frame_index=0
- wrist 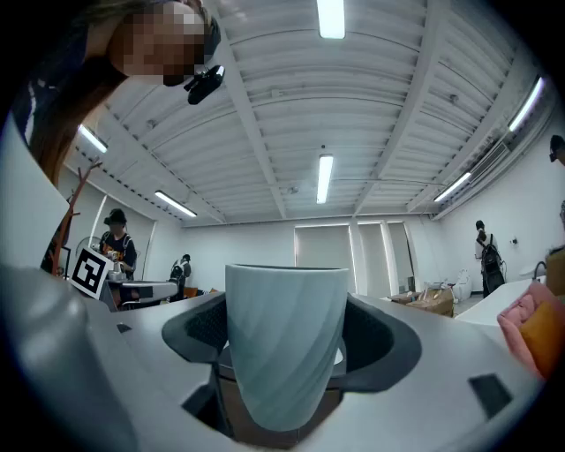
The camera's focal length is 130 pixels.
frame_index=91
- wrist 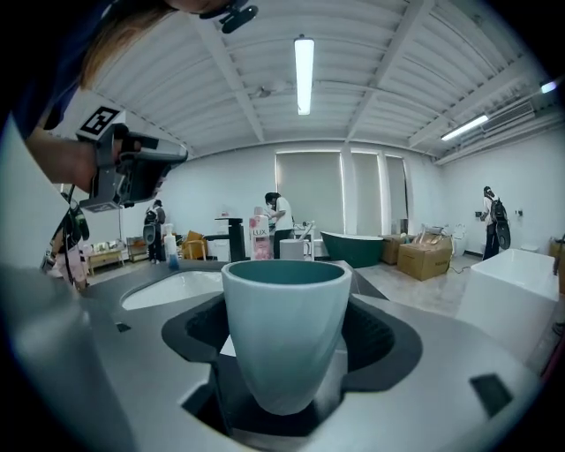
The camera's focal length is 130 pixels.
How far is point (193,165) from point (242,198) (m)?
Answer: 2.0
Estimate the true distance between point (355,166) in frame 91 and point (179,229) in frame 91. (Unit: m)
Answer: 5.6
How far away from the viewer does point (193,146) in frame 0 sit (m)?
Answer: 1.9
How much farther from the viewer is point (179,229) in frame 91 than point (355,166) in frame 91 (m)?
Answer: 0.5
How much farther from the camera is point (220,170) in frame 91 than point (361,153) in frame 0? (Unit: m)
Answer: 1.4
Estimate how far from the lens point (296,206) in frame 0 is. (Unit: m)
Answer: 3.8
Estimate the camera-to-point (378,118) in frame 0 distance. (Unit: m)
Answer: 1.4
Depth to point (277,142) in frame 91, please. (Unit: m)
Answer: 3.2
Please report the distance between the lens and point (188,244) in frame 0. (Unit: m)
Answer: 4.5
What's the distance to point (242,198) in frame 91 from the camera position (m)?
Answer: 3.4
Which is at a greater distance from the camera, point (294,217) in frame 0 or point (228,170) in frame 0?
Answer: point (294,217) in frame 0
